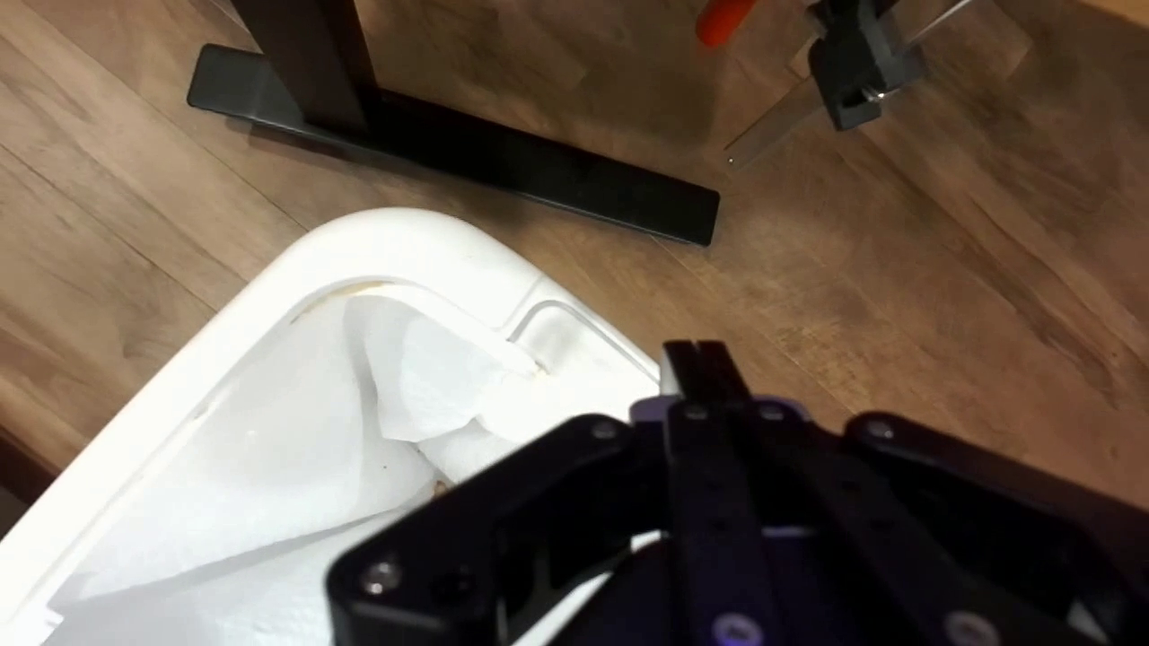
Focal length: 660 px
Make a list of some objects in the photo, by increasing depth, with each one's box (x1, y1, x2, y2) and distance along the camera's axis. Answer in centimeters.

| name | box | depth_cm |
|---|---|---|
| white trash bag | [45, 295, 628, 646] | 31.7 |
| white trash bin | [0, 208, 658, 646] | 32.3 |
| black metal table leg | [188, 0, 719, 245] | 64.3 |

